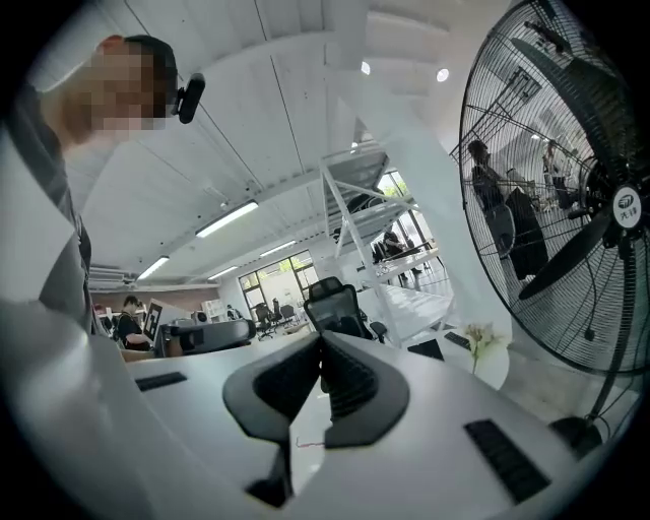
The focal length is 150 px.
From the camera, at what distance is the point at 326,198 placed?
1431mm

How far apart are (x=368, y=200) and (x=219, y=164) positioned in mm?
1909

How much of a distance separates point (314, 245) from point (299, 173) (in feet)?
8.529

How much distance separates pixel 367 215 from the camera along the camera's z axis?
1.101m

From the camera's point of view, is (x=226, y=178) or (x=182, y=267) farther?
(x=182, y=267)

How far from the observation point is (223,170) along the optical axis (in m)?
1.701

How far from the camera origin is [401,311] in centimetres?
125.9

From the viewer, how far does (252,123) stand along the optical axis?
1270mm

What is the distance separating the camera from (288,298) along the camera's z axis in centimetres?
454.1

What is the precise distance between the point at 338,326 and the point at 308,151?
7.748ft

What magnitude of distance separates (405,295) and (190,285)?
19.649 feet

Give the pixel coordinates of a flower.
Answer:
(477,343)

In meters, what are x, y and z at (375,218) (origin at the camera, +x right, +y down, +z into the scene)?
(0.419, -0.328, 1.240)

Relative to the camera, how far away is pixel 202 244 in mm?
3112

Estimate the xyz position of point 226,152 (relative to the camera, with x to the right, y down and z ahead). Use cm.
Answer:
(-121.0, -129.0, 148.0)

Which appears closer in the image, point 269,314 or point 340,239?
point 340,239

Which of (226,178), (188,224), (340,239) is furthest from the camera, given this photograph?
(188,224)

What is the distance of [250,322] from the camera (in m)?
0.163
